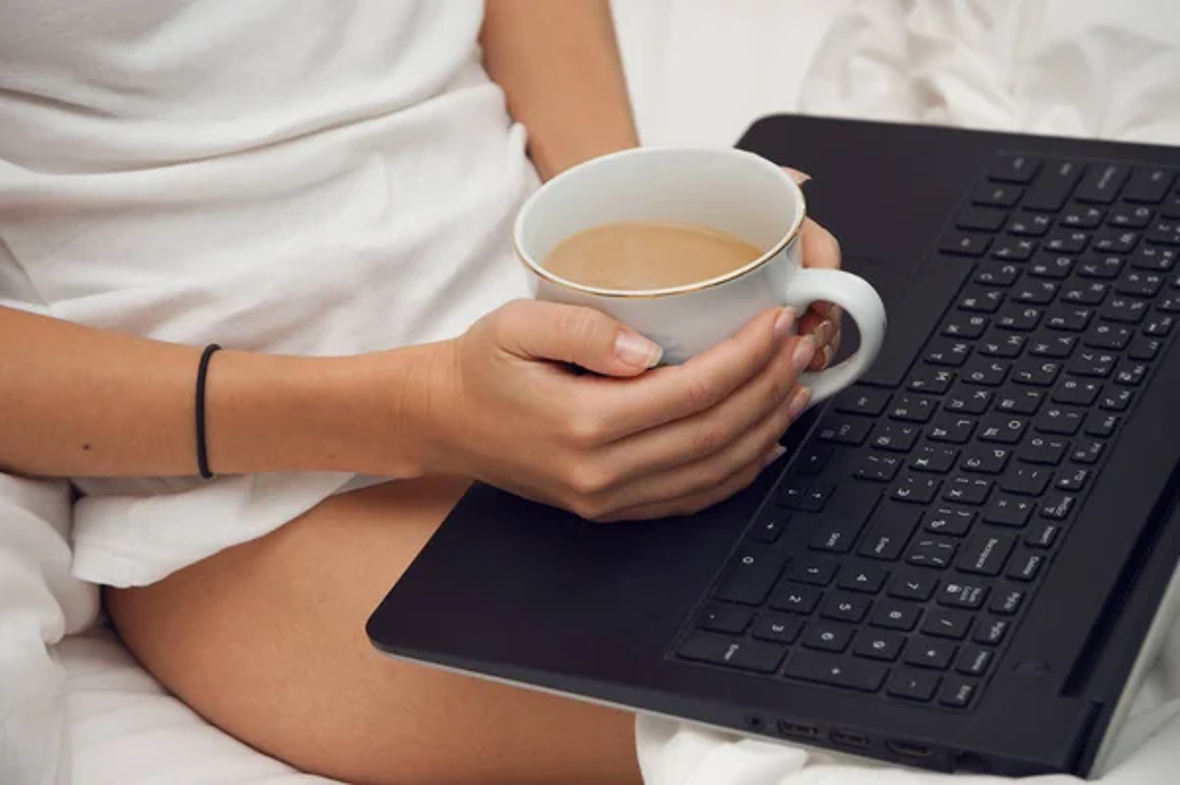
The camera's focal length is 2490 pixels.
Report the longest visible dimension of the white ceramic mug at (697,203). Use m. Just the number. 0.123
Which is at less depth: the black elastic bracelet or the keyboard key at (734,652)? keyboard key
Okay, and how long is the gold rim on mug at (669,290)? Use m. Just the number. 0.089
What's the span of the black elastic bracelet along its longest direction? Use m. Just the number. 0.049
